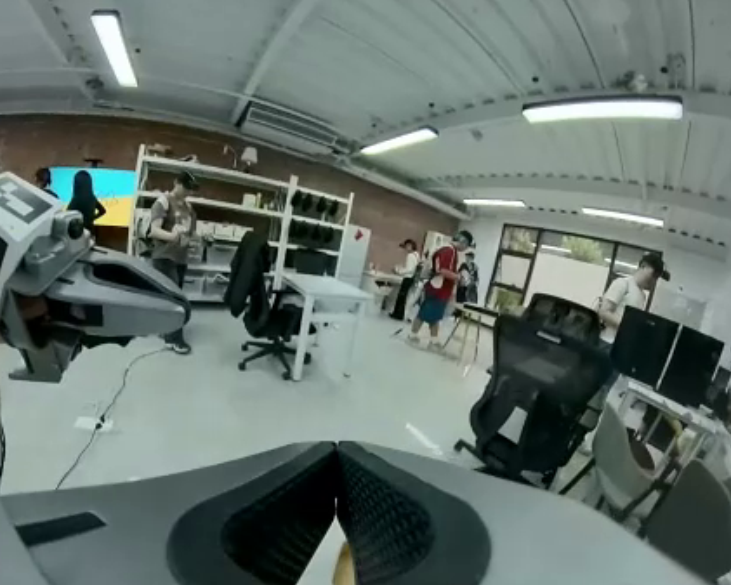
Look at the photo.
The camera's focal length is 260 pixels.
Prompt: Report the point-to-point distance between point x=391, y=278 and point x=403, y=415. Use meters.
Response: 3.7 m

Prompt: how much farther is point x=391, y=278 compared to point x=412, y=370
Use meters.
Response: 2.5 m

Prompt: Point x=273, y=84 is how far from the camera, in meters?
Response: 2.6 m

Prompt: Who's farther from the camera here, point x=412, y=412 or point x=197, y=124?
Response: Point x=197, y=124

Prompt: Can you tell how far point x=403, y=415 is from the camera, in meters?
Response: 2.0 m

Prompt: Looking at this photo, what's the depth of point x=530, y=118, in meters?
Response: 1.9 m

